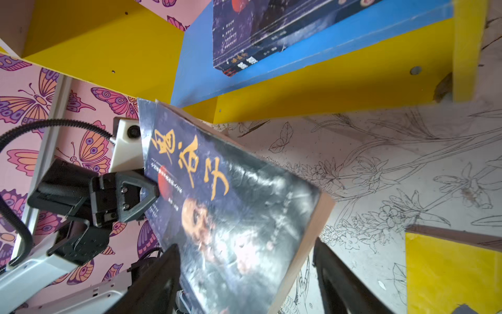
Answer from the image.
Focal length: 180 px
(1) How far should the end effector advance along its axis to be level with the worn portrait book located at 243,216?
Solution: 24 mm
